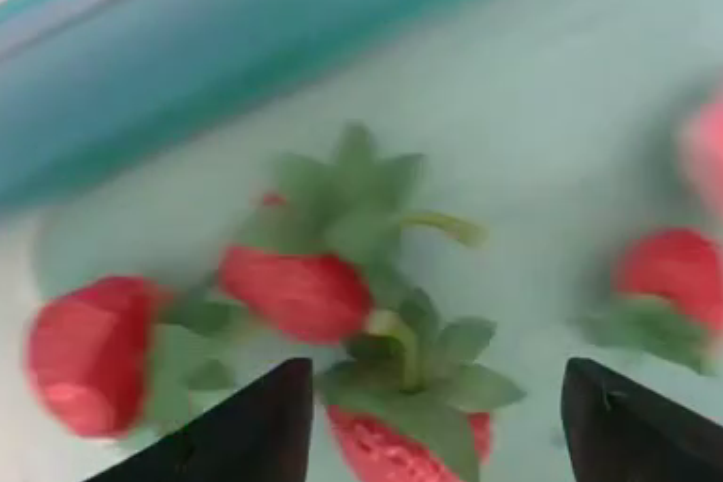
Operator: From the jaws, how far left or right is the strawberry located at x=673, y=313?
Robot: Right by 2.0 inches
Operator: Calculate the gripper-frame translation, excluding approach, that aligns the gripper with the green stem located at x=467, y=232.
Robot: Right by 0.4 inches, up by 0.8 inches
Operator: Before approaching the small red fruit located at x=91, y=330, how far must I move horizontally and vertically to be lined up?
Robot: Left by 2.5 inches, up by 0.3 inches
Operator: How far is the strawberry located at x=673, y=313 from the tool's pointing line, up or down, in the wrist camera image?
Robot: Up by 0.3 inches
